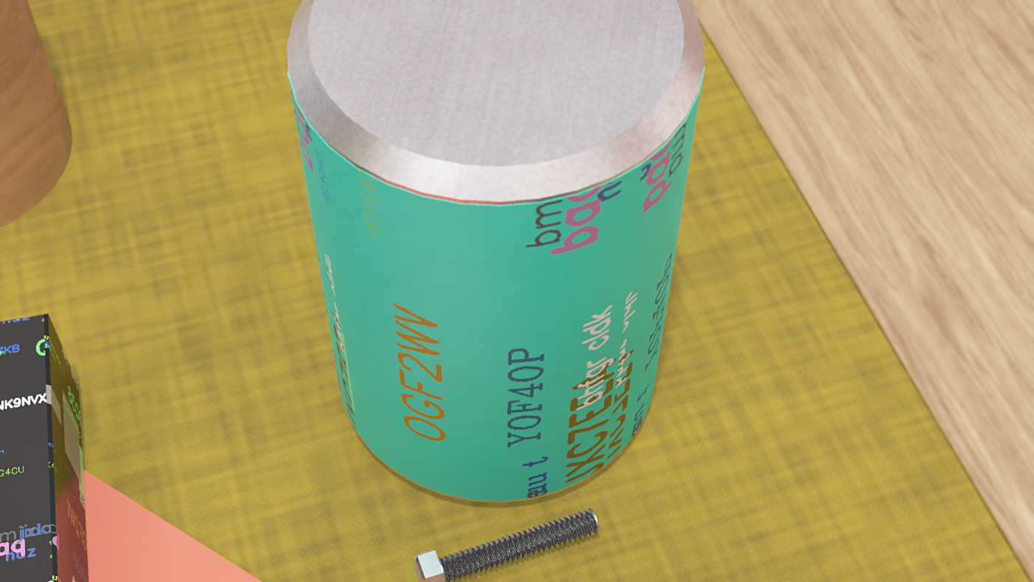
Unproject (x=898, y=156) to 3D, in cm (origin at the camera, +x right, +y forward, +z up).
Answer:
(32.3, 122.5, 11.4)

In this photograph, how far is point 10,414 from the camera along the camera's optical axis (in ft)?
0.972

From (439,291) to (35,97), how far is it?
0.496 feet

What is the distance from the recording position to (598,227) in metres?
0.248

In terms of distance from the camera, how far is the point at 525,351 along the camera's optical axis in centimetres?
27.1

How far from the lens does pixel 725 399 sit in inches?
13.33

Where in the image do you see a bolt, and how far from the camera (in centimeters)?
(505, 548), 30.8 centimeters

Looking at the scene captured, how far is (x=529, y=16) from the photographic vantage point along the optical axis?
0.256 m

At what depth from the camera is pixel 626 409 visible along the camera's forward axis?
310mm

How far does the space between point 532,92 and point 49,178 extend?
0.177 metres

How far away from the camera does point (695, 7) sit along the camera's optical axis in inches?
52.46

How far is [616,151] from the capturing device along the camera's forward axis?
0.784 feet

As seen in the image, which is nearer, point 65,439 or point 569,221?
point 569,221

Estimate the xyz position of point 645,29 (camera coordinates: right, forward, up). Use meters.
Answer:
(0.022, 0.254, 0.046)

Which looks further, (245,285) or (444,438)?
(245,285)

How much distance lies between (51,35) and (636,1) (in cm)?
21.6

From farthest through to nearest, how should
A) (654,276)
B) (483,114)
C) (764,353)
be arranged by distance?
(764,353)
(654,276)
(483,114)

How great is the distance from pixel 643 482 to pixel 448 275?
9.5cm
